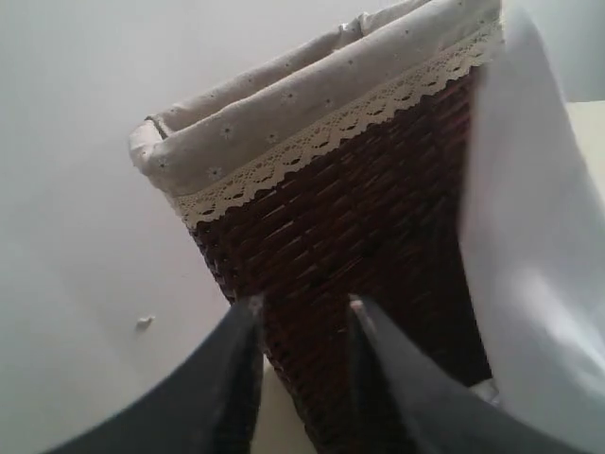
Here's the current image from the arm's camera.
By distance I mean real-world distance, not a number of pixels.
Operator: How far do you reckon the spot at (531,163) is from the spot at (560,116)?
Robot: 4.0 centimeters
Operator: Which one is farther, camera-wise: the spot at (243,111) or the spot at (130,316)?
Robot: the spot at (130,316)
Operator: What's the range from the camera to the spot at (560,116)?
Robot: 35.6 centimeters
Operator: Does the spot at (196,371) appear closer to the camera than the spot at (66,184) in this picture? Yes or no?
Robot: yes
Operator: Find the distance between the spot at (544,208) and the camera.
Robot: 36.4 centimeters
